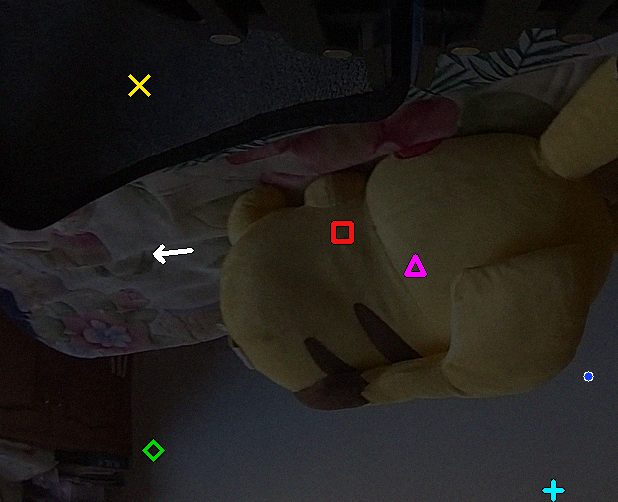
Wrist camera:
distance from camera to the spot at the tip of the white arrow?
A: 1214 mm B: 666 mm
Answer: B: 666 mm
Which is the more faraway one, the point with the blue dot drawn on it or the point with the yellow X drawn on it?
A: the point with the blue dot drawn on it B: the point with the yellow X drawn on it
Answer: A: the point with the blue dot drawn on it
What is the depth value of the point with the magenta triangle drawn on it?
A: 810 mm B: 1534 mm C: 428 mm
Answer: C: 428 mm
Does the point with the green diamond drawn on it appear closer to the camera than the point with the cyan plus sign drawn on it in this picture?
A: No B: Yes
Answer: A: No
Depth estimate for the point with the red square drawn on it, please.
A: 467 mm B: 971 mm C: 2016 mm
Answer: A: 467 mm
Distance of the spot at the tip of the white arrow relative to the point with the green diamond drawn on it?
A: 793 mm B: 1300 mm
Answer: B: 1300 mm
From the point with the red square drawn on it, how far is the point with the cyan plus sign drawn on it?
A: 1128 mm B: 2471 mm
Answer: A: 1128 mm
